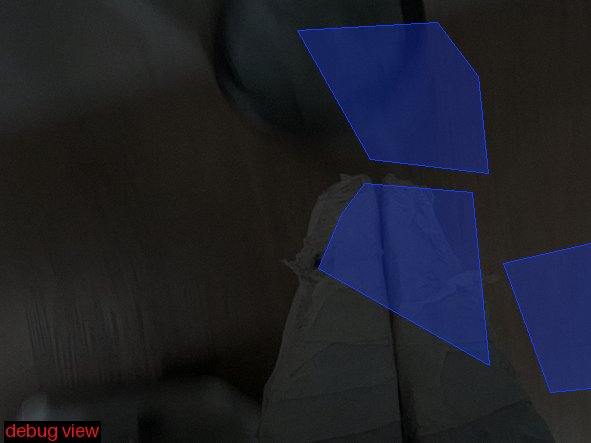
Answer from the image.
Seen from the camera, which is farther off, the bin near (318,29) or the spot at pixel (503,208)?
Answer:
the spot at pixel (503,208)
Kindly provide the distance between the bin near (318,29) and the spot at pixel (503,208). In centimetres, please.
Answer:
38.5 centimeters
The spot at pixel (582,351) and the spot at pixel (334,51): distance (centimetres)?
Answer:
53.1 centimeters
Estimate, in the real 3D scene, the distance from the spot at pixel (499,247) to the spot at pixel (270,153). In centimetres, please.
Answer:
36.9 centimeters
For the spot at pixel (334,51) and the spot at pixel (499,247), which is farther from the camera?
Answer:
the spot at pixel (499,247)
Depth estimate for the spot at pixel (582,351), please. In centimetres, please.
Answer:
73.2 centimeters
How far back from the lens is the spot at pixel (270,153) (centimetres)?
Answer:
85.0 centimeters
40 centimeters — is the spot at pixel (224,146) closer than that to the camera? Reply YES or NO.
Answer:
NO
